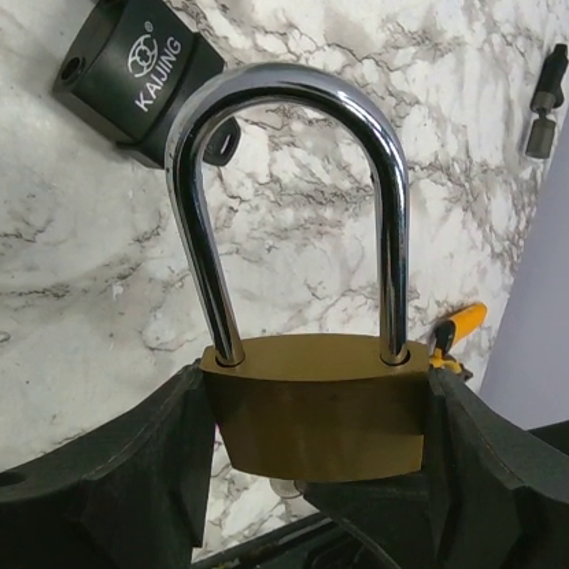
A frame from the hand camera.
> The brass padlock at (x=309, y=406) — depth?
12.5 centimeters
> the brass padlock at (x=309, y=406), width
4.5 centimeters
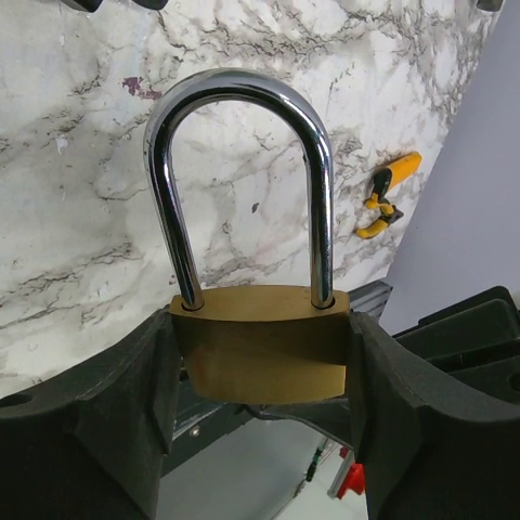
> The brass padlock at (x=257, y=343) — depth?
13.1 centimeters
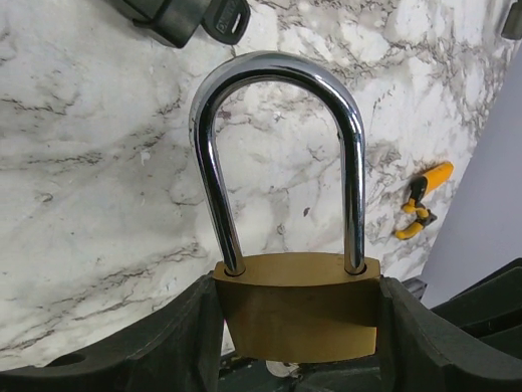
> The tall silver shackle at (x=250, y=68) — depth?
9.4 centimeters
